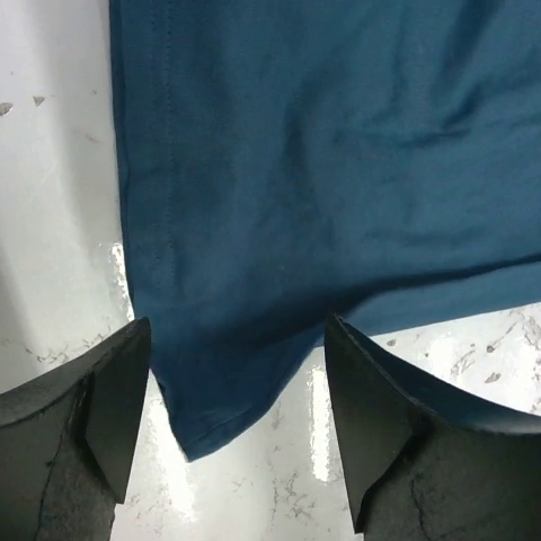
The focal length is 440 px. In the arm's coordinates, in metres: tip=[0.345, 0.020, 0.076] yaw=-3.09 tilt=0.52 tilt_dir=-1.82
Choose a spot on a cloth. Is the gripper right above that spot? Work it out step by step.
Cloth: at (373, 162)
Where the gripper would land: (214, 260)
Gap right in the image: about 0.076 m
Gap up in the image: about 0.043 m
Image right, in the arm's axes = (cos(yaw), sin(yaw)) = (cos(-3.09), sin(-3.09)) = (-0.999, -0.052)
Image up, in the arm's axes = (-sin(yaw), cos(yaw)) = (0.052, -0.999)
Move = gap right * image right + gap up * image up = 0.076 * (-0.999, -0.052) + 0.043 * (0.052, -0.999) = (-0.074, -0.047) m
New position = tip + move = (0.345, 0.020) + (-0.074, -0.047) = (0.271, -0.027) m
Length of the move = sqrt((-0.074)^2 + (-0.047)^2) = 0.088 m
Lined up (within 0.02 m)? 0.088 >= 0.02, so no
